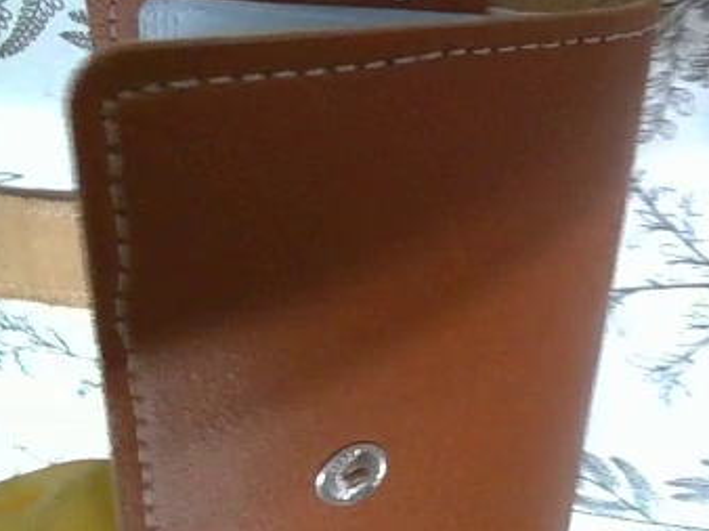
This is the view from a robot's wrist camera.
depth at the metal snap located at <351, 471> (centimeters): 10
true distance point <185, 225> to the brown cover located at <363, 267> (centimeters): 2
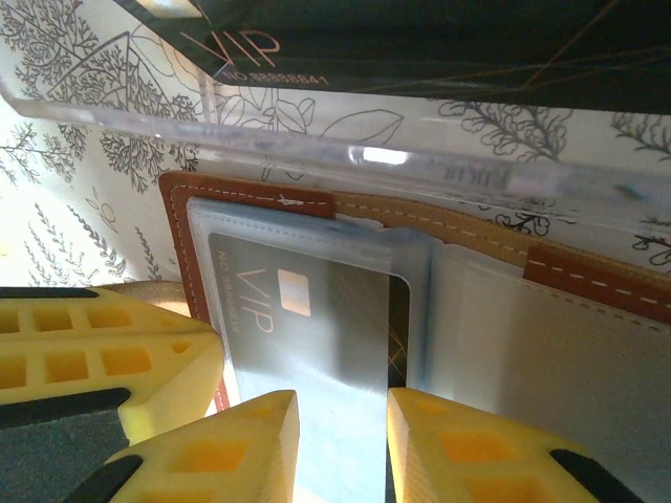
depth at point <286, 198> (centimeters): 10
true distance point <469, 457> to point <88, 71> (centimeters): 14
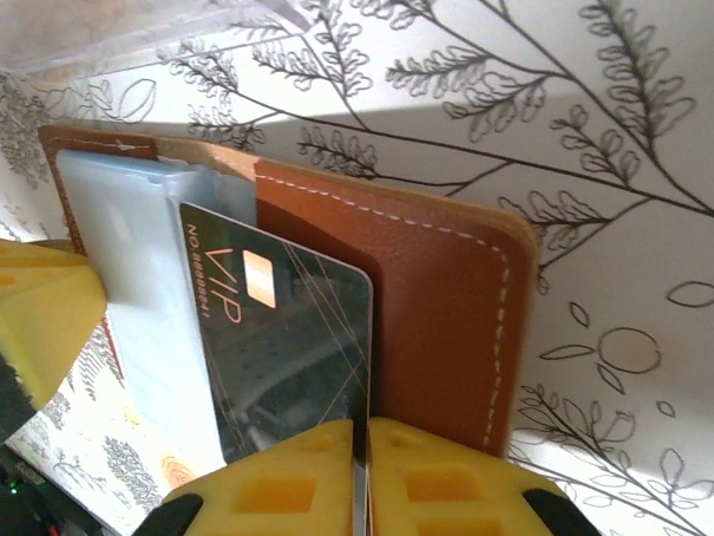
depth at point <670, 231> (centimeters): 7
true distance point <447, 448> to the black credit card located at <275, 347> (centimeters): 4
